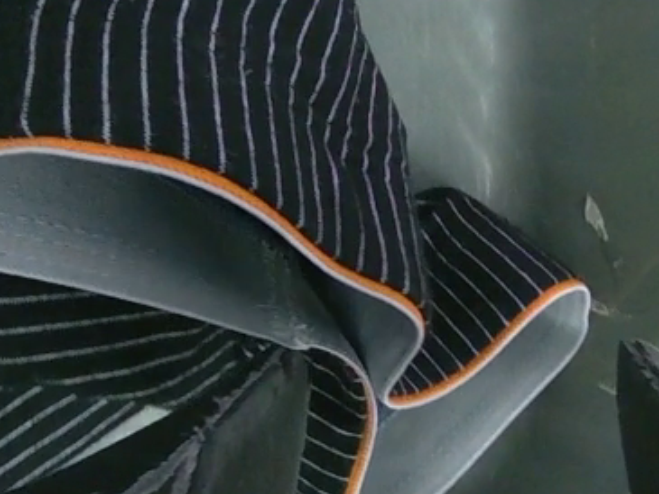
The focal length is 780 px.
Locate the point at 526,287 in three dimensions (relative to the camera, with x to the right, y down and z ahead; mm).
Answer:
(46, 10, 177)

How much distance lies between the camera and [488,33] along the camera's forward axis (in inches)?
7.96

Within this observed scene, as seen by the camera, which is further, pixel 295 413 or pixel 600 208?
pixel 600 208

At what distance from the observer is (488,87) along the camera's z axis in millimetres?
205

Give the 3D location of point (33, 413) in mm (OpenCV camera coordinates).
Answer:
(-55, 32, 159)

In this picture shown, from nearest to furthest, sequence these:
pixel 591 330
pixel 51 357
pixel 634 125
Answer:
pixel 51 357 < pixel 634 125 < pixel 591 330

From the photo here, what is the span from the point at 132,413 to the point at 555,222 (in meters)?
0.114

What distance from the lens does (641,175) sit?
0.180 meters

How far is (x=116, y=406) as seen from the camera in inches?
6.52

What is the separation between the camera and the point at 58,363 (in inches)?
6.18

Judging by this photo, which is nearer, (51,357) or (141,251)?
(141,251)

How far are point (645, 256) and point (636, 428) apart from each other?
2.67 inches

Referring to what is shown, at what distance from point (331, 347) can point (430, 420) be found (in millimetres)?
65

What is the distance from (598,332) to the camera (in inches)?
7.85

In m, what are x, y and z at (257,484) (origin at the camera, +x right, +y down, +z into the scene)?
(-0.010, 0.035, 0.118)

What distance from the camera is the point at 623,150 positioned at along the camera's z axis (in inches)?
7.21

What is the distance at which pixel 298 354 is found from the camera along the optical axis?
0.146 meters

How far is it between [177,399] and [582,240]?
107 mm

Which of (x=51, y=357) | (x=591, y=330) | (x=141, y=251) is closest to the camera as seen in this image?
(x=141, y=251)

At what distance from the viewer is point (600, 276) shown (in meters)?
0.196

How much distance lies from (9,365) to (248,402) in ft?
0.197

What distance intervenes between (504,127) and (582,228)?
35 millimetres

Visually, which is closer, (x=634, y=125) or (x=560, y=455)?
(x=634, y=125)
